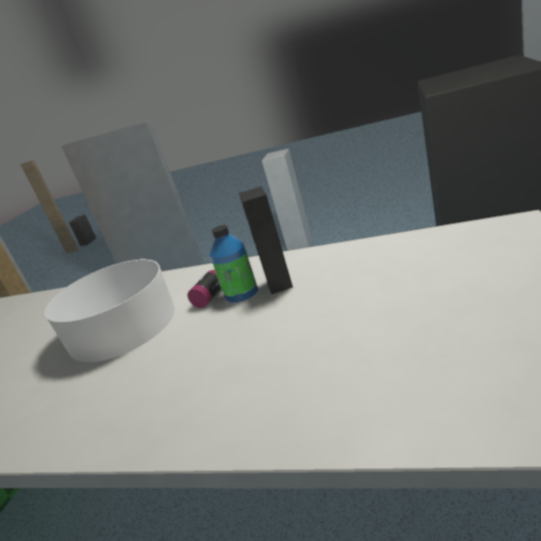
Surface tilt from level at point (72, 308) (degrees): 88°
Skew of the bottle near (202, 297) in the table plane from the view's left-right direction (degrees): 67°
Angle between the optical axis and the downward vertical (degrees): 65°
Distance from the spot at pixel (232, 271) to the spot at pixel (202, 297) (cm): 8.3 centimeters
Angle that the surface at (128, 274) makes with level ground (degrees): 88°
